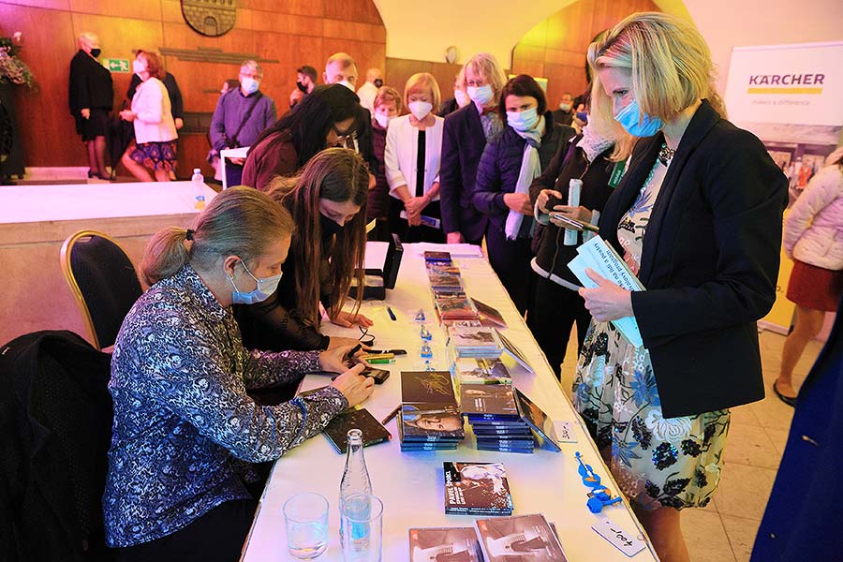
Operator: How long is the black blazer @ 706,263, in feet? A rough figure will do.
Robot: 2
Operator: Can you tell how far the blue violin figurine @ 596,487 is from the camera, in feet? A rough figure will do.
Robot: 4
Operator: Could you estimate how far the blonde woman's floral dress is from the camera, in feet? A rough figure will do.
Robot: 5
